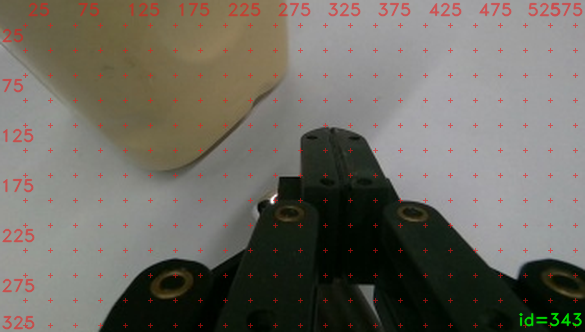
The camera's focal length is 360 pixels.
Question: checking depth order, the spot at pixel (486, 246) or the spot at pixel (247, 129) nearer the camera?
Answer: the spot at pixel (486, 246)

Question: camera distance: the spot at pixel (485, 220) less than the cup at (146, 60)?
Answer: no

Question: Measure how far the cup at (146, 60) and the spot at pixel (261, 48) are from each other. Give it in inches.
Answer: roughly 1.8 in

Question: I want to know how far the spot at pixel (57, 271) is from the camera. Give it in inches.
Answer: roughly 5.0 in

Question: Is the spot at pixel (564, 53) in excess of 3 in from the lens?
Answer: yes

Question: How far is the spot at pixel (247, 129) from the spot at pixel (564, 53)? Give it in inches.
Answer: roughly 5.9 in

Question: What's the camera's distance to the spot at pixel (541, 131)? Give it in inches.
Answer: roughly 5.6 in

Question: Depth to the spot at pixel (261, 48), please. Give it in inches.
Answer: roughly 5.1 in

